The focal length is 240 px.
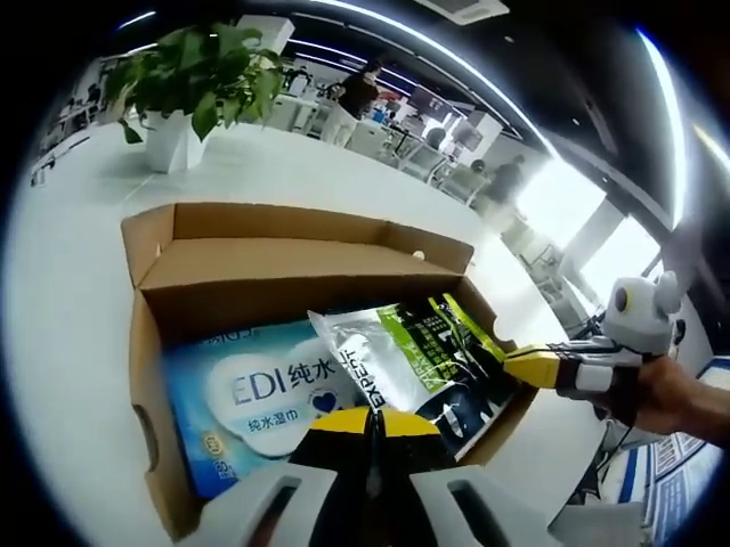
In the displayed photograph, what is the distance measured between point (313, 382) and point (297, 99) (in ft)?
10.521

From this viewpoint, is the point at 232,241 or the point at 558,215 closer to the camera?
the point at 232,241

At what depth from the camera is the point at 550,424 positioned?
29.3 centimetres

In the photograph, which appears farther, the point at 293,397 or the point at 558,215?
the point at 558,215

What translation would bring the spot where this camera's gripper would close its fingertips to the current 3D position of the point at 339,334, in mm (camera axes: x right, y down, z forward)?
(-19, -28, 16)

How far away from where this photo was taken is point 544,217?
3.697 metres

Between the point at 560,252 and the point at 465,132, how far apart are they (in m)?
2.708

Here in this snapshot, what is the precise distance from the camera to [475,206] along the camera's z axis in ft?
10.235

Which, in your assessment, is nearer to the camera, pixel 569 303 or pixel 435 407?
pixel 435 407

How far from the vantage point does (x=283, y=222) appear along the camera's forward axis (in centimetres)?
26.4

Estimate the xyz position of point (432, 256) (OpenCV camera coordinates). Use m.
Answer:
(0.072, -0.049, 0.295)

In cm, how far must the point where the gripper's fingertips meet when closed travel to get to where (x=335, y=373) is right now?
4.5

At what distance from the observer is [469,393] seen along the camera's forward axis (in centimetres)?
14.4

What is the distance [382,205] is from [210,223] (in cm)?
40.6

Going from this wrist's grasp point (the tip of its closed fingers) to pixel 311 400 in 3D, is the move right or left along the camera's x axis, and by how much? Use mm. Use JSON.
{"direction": "left", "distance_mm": 39}

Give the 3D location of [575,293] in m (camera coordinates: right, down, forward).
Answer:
(1.747, -0.025, 1.571)

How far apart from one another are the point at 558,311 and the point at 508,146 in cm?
466.3

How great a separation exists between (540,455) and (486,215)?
3416mm

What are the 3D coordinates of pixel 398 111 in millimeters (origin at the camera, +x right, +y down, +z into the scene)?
(524, -4317, 4357)

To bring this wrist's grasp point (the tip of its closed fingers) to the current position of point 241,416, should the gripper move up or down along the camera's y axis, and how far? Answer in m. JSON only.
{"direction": "down", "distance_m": 0.022}

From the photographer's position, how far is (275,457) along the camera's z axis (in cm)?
11.0

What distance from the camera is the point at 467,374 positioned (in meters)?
0.156

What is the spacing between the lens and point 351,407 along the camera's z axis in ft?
0.493

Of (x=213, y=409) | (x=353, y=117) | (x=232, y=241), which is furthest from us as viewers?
(x=353, y=117)

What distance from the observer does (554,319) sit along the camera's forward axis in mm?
666

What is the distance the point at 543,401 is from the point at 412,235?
0.374 meters

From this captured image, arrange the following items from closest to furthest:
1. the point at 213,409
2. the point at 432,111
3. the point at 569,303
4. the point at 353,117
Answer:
the point at 213,409 < the point at 569,303 < the point at 353,117 < the point at 432,111
